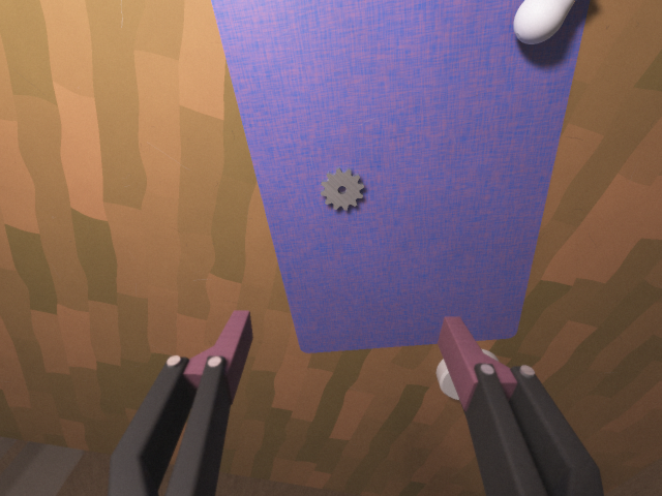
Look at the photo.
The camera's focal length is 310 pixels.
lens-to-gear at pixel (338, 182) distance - 312 millimeters
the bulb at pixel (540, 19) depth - 223 millimeters
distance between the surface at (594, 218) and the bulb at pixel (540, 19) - 217 millimeters
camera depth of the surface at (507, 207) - 328 millimeters
